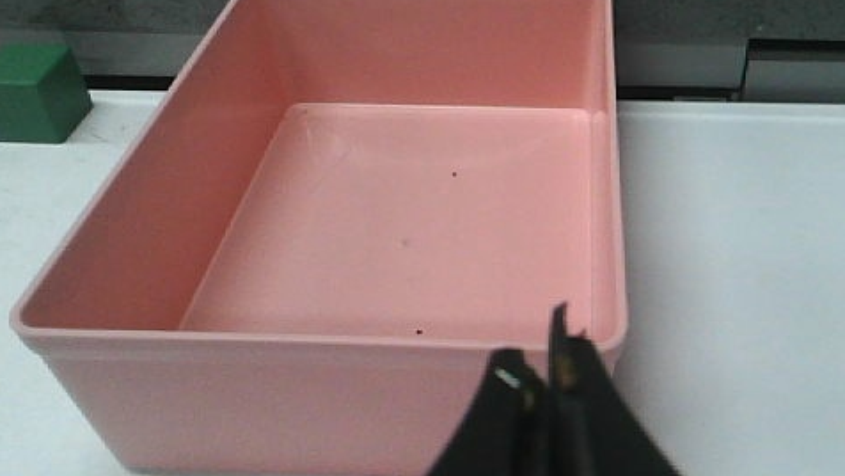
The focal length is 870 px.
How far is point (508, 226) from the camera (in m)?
0.528
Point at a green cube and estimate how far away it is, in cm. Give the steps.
Pixel: (31, 95)
Edge pixels: (8, 45), (55, 142)
Size in the image = √((55 − 8)² + (142 − 45)²) = 108 px
True size ≈ 7.6 cm
Distance from the camera = focal length × true size ÷ size in the image = 870 × 7.6 ÷ 108 = 61.2 cm
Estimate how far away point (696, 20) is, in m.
0.602
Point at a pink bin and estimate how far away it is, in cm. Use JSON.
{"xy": [363, 198], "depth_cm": 54.8}
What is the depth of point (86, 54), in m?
0.641
